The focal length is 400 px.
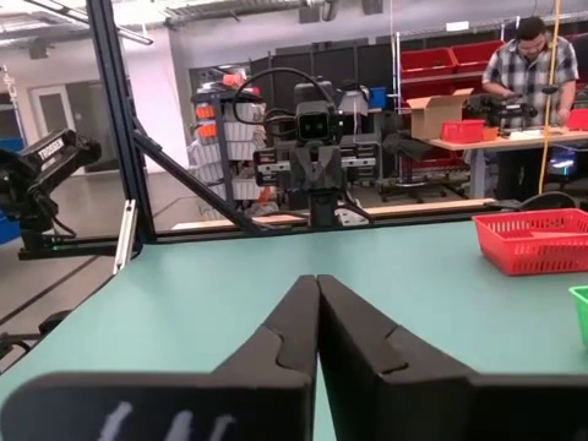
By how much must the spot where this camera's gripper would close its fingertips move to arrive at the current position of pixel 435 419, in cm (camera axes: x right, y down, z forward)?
(0.9, 0.2, -6.7)

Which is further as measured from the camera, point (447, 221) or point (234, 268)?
point (447, 221)

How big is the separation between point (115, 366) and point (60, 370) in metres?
0.059

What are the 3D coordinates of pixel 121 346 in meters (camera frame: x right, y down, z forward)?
(-0.195, 0.142, 0.439)

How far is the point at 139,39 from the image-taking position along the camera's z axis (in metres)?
4.221

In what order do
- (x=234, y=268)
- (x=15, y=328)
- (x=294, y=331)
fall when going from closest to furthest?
(x=294, y=331) < (x=234, y=268) < (x=15, y=328)

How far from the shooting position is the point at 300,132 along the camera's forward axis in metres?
0.573

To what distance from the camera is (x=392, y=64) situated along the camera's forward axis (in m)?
3.925

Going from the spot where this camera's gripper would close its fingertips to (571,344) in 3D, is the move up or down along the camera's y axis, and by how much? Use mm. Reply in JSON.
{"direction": "down", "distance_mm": 98}

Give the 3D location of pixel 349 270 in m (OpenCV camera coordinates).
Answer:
(0.081, 0.072, 0.584)

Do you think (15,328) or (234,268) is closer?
(234,268)

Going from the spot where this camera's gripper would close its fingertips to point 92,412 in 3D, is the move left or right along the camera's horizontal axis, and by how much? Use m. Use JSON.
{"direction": "left", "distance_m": 0.024}

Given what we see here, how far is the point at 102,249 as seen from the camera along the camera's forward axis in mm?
768

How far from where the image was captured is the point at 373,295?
506mm

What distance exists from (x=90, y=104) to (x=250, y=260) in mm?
4447

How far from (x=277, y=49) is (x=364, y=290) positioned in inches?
170.32

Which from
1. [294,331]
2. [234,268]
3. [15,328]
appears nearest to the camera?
[294,331]

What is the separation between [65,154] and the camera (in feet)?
2.636

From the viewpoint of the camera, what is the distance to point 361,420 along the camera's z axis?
67 mm

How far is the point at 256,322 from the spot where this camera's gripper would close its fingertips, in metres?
0.375

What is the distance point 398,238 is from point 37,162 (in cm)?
70.3

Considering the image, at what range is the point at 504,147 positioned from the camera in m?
2.307

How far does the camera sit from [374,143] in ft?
1.904

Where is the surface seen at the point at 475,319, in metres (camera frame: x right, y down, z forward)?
(0.197, 0.107, 0.437)

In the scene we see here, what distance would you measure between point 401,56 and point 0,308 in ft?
12.620

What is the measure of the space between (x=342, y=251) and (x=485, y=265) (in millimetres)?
209
